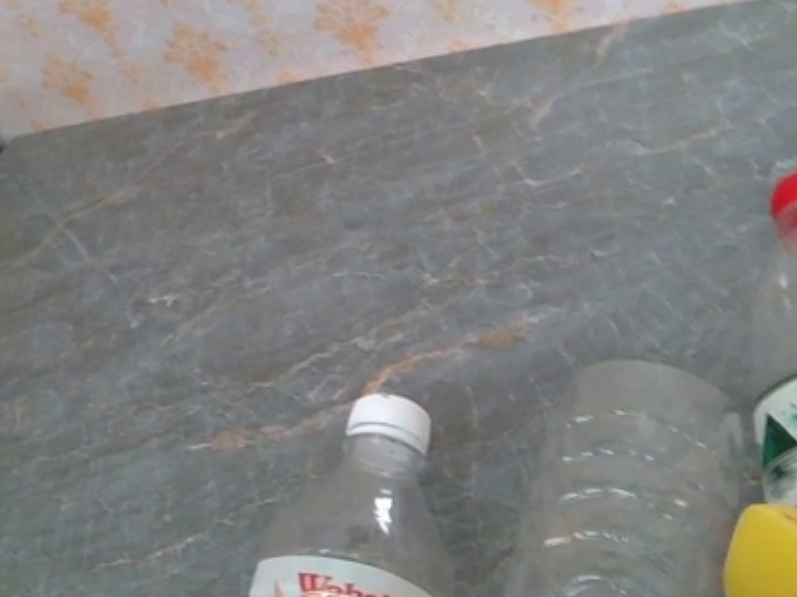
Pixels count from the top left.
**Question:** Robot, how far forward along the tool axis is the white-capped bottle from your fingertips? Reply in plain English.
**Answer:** The remaining forward travel before the fingers are even with the white-capped bottle is 10.5 centimeters.

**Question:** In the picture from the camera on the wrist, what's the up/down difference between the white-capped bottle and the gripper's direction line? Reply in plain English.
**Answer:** Aligning the fingers with the white-capped bottle, as seen in the wrist camera, takes a vertical move of 12.1 centimeters down.

